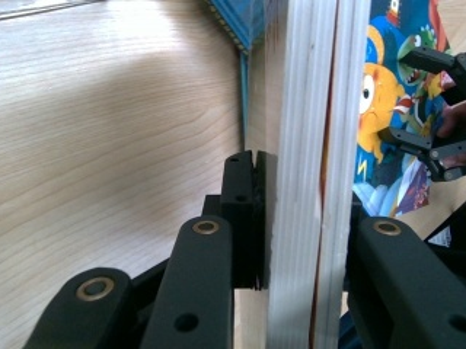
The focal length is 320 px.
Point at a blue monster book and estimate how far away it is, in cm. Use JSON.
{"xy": [402, 102], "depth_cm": 31.3}
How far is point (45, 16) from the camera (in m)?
0.170
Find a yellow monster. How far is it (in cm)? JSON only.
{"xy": [382, 89], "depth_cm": 29.2}
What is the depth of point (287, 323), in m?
0.071
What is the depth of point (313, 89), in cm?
6.3
